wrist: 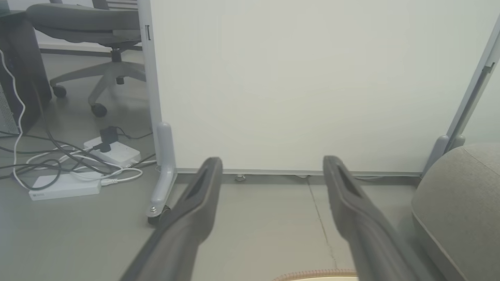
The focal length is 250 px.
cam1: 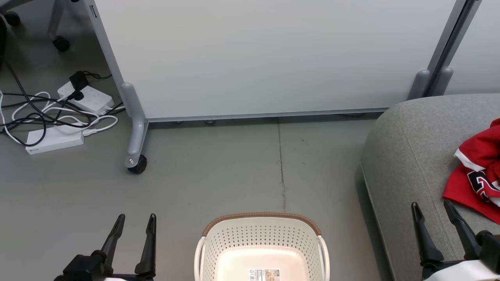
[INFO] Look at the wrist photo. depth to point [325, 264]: 24.8 inches.
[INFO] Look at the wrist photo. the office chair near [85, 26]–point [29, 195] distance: 28.8 inches.
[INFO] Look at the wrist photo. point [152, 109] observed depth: 28.6 inches.
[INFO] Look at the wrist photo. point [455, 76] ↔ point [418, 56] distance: 6.2 inches.
